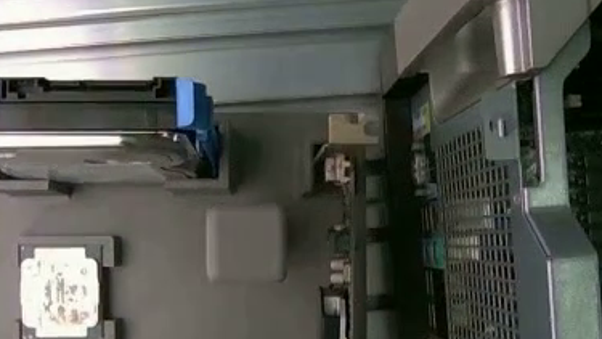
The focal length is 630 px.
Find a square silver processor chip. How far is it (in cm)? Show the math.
Location: (58, 273)
Opposite edges: (60, 248), (60, 338)
Size in pixels = 338 - 248 = 90 px
Actual size: about 5.0 cm
Distance from the camera = focal length * actual size / size in pixels = 630 * 5.0 / 90 = 35.0 cm
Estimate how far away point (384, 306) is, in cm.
37.3
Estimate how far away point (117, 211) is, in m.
0.362
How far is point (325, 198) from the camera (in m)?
0.360
